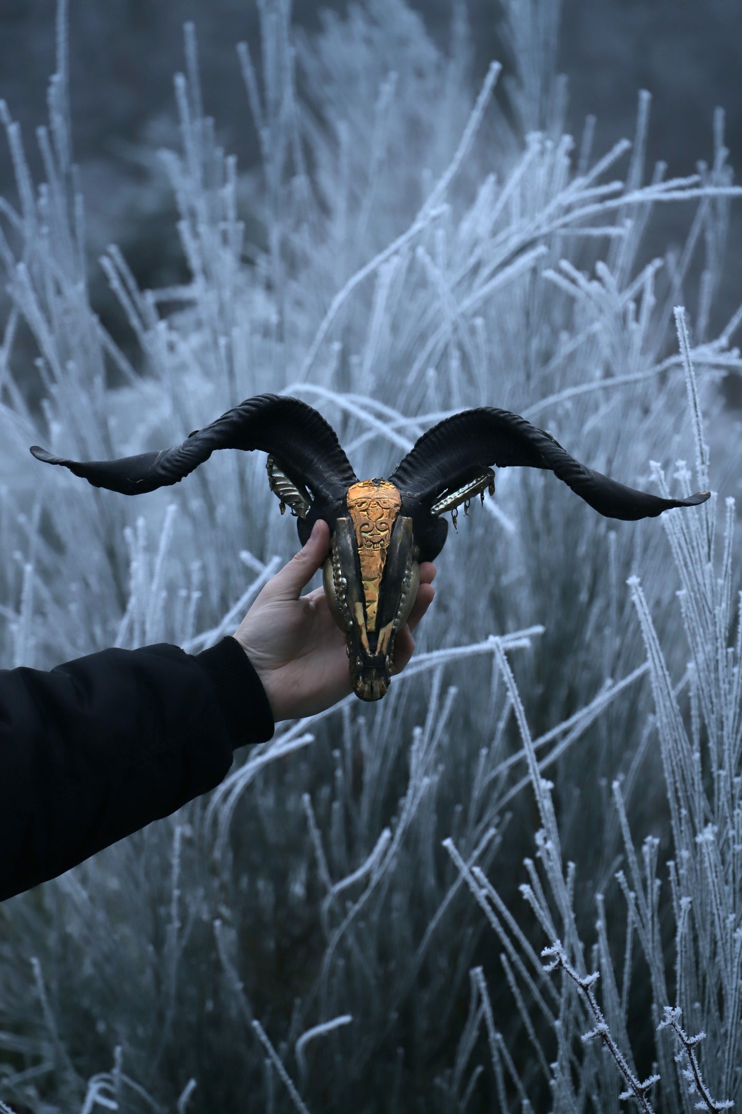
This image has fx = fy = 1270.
Operator: Give me a length estimate for the decorated animal skull near (371, 506). Answer in metres.
Robot: 0.467 m
Operator: Find the distance between the ribbed knit cuff and the camera. Answer in metres.
Robot: 0.947 m
